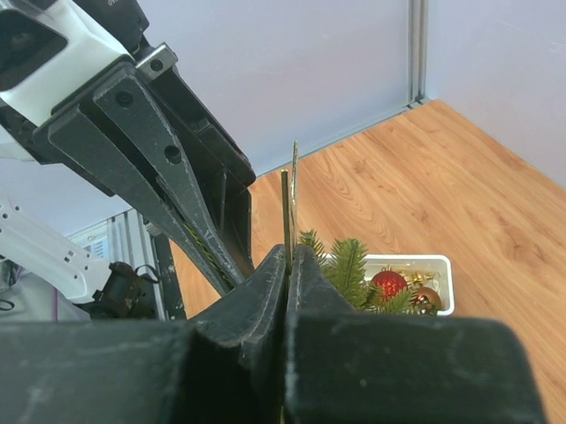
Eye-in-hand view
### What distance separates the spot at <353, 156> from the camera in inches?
33.1 in

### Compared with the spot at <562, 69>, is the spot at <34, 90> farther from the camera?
No

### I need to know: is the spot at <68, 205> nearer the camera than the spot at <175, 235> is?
No

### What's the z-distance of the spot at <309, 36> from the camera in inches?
30.6 in

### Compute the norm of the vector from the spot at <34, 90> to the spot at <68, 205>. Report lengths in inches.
29.9 in

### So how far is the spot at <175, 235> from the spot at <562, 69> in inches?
25.8 in

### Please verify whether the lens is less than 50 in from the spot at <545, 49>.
Yes

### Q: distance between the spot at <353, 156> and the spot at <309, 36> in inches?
10.5 in

